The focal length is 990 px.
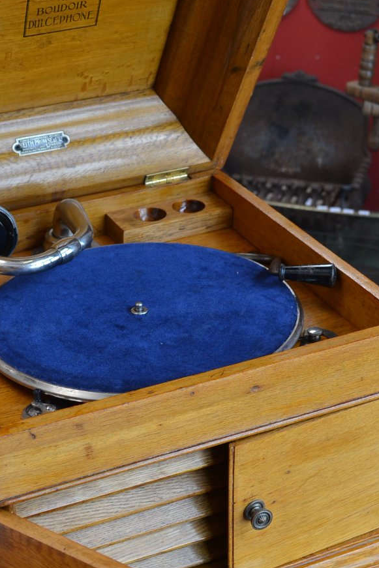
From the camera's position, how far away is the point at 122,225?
1664 millimetres

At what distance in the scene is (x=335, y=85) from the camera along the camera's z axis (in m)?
4.38

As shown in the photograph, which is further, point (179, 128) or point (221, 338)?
point (179, 128)

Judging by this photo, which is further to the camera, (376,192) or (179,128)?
(376,192)

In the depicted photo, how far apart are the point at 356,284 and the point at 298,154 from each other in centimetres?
298

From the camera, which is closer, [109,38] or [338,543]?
[338,543]

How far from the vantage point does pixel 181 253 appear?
153 centimetres

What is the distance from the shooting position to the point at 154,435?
1122mm

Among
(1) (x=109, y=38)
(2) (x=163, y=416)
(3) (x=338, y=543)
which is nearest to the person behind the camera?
(2) (x=163, y=416)

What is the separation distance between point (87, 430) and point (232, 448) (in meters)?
0.19

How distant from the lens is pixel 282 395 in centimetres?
118

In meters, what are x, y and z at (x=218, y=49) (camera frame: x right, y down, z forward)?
(0.05, -0.39, 1.66)

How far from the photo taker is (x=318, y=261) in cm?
145

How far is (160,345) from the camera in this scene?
1.29 meters

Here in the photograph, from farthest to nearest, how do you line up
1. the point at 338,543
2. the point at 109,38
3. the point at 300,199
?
the point at 300,199, the point at 109,38, the point at 338,543

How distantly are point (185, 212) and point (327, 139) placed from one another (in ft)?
8.81

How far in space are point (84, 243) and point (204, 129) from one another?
378 millimetres

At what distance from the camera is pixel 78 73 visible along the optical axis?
166 centimetres

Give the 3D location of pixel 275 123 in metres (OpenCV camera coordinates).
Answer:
(0.37, -0.70, 4.34)

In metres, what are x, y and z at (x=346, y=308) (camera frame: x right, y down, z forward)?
(0.22, 0.04, 1.42)

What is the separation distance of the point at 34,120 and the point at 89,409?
0.73 metres

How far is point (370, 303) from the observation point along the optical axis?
1355 millimetres

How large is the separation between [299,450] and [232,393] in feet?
0.45
